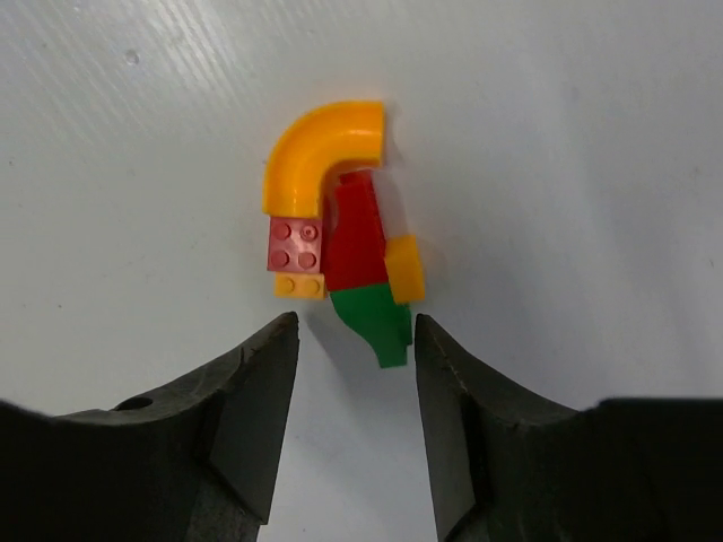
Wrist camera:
- Which direction, left or right, aligns the end effector with the yellow brick at pixel column 402, row 260?
= right
- Tell me how far into the scene the yellow brick at pixel column 402, row 260 sits, measured from the camera. Measure in inches. Leave out the unit.
= 5.3
